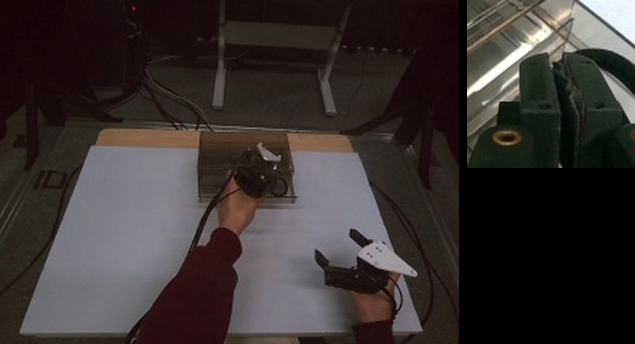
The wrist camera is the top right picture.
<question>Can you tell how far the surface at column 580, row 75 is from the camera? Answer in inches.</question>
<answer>3.7 in.</answer>
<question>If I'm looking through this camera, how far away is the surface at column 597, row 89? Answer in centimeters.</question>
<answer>8.8 cm.</answer>
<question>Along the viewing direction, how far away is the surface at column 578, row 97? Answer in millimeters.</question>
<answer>86 mm.</answer>
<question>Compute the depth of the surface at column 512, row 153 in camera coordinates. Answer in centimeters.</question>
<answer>6.8 cm.</answer>
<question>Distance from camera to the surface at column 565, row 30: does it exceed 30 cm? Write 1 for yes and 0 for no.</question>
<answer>0</answer>
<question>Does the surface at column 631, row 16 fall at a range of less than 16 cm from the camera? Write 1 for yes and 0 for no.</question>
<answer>0</answer>
